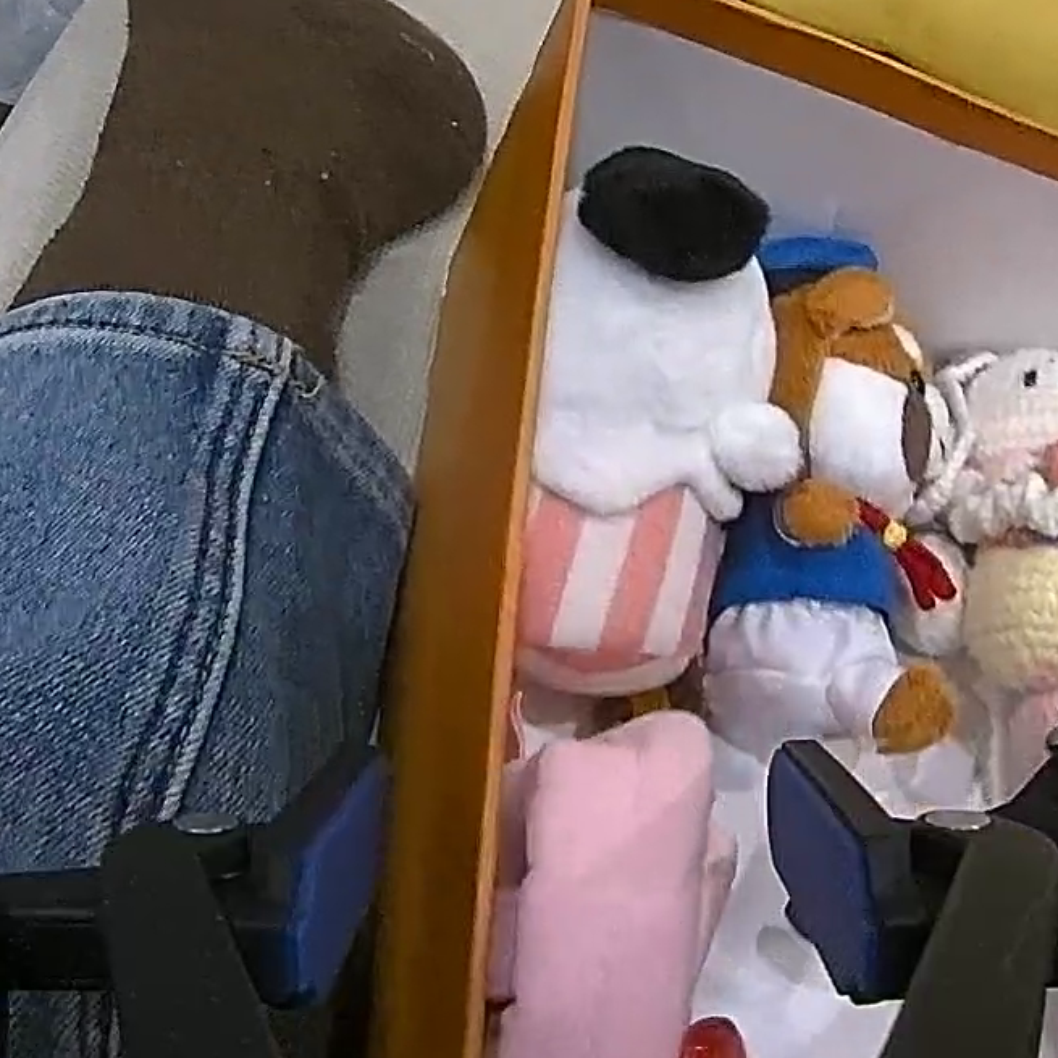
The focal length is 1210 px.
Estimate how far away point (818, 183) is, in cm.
28.8
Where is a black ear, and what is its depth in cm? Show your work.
Pixel: (672, 218)
Opposite edges: (651, 273), (689, 160)
Size in the image = sqrt((689 - 651)**2 + (273 - 160)**2) = 119 px
Physical size ~ 2.4 cm
Distance from the camera = focal length * physical size / size in the image = 1210 * 2.4 / 119 = 24.4 cm
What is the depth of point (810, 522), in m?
0.258
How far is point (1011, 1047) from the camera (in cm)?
6.7
